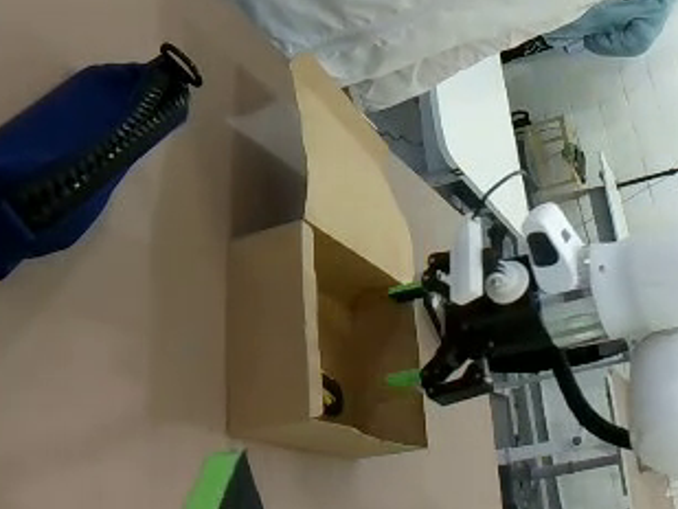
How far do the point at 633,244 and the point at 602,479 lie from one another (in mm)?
3213

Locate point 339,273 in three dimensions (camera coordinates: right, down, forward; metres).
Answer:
(0.000, 0.020, 0.846)

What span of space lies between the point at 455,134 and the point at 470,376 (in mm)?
830

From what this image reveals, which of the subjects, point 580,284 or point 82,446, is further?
point 580,284

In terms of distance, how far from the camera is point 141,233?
631mm

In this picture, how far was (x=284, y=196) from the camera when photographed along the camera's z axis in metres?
0.854

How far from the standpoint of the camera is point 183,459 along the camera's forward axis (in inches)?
24.17

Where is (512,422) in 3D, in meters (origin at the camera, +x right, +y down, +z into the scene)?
(0.849, 0.845, 3.855)

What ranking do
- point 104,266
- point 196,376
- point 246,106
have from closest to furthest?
point 104,266 < point 196,376 < point 246,106

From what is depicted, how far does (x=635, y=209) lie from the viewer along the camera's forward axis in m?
4.439

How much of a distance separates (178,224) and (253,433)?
0.617ft

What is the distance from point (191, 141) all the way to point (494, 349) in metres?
0.333

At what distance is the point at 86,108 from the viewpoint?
1.667ft

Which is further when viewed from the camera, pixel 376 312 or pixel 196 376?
pixel 376 312

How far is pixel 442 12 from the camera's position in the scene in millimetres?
912

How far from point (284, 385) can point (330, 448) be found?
0.145 m

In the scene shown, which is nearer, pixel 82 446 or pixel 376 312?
pixel 82 446

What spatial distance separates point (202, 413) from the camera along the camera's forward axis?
0.649 metres

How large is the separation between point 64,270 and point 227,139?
0.275 m

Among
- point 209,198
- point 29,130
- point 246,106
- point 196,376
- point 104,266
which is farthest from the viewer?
point 246,106

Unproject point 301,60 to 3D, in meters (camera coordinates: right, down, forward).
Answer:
(-0.041, -0.196, 0.795)

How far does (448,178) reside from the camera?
57.96 inches

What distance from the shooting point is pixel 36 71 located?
55.4 cm
